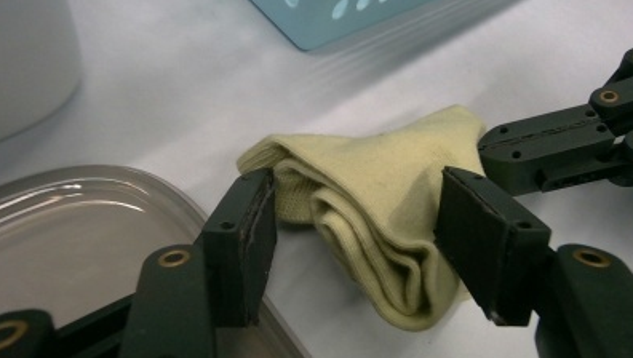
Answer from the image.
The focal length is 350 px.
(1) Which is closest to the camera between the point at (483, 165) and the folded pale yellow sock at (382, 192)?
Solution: The folded pale yellow sock at (382, 192) is closer to the camera.
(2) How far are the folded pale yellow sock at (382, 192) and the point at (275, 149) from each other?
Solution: Straight line: 0.029m.
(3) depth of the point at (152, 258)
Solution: That's 0.064m.
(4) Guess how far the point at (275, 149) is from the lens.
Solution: It's about 0.090m away.
